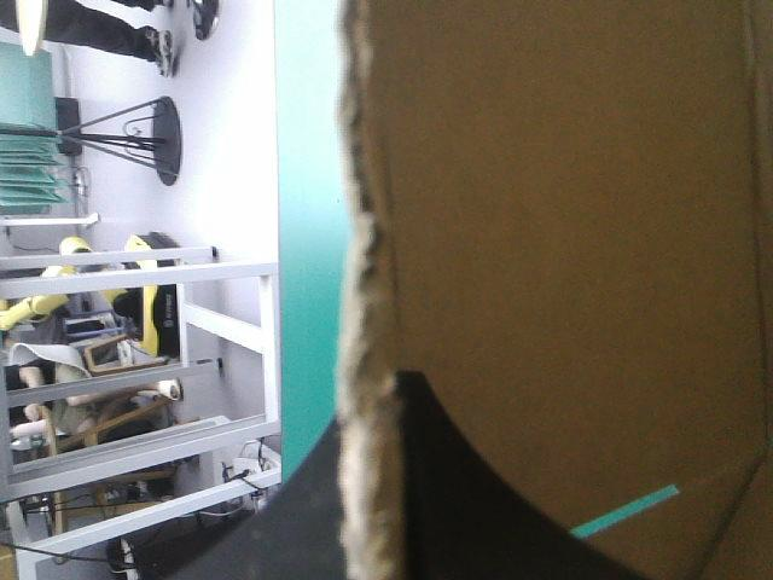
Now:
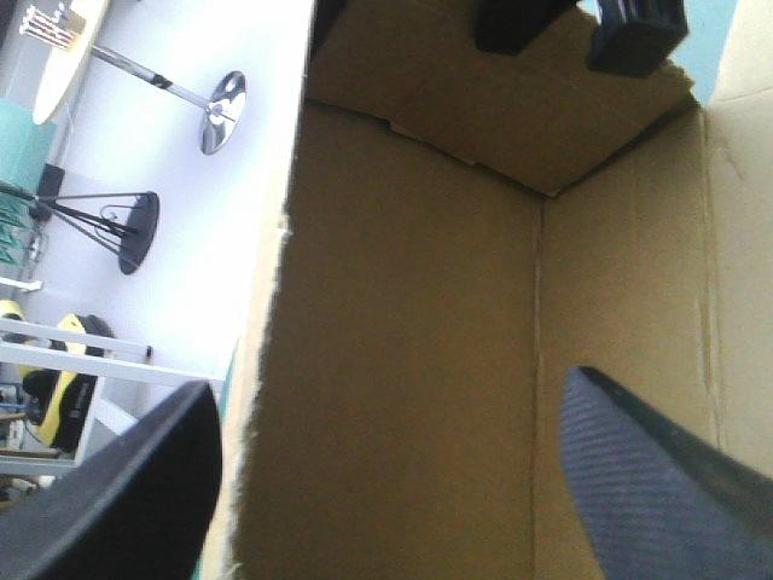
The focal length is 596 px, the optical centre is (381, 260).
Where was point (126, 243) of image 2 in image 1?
[158, 155]
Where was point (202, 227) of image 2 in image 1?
[224, 118]
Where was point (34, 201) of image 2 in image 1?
[58, 136]
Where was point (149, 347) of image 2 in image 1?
[213, 248]
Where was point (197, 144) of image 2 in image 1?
[191, 32]
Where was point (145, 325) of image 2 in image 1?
[202, 229]
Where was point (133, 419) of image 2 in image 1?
[221, 315]
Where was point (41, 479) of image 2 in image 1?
[160, 385]
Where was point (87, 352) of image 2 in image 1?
[159, 265]
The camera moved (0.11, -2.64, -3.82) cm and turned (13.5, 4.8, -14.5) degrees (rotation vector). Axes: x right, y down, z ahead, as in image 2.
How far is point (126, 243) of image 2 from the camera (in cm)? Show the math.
Same point in image 1: (158, 155)
Lens distortion: small
With the camera's turn undone = (158, 155) rotated by (-13.5, -4.8, 14.5) degrees = (122, 235)
Parallax in y = 235 − 243 = -8 px, too small to triangulate
Depth by eye ≈ 224.3 cm
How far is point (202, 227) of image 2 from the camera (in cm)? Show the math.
Same point in image 1: (224, 118)
Lens distortion: small
With the camera's turn undone = (224, 118) rotated by (-13.5, -4.8, 14.5) degrees = (199, 218)
Parallax in y = 218 − 227 = -9 px, too small to triangulate
Depth by eye ≈ 189.6 cm
